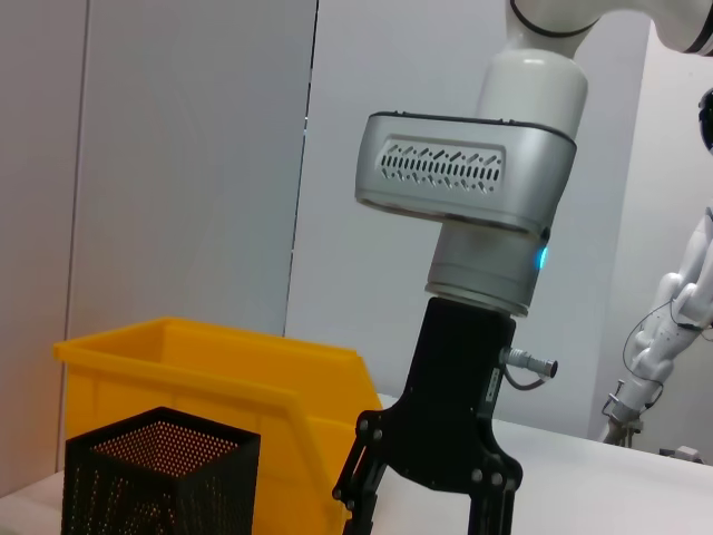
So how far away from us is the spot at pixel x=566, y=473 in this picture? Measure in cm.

66.6 centimeters

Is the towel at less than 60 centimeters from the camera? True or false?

I don't see any towel in this image.

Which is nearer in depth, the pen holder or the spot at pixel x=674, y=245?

the pen holder

